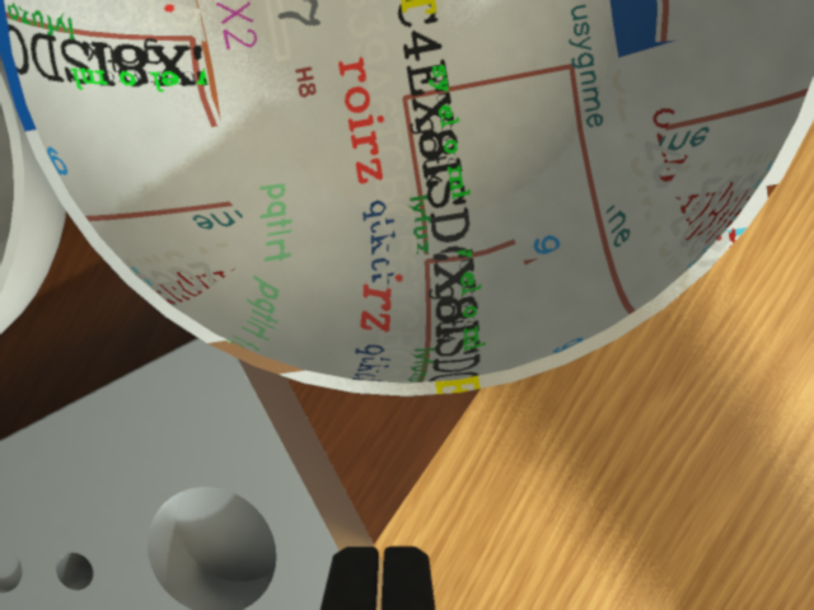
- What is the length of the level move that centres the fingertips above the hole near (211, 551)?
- 9.8 centimetres
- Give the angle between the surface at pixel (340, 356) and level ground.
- 78 deg
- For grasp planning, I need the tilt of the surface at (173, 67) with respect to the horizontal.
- 46 deg
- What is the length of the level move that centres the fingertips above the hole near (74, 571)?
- 14.4 centimetres
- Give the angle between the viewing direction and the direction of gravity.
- 11 deg
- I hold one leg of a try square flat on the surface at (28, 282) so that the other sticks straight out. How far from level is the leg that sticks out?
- 8 deg
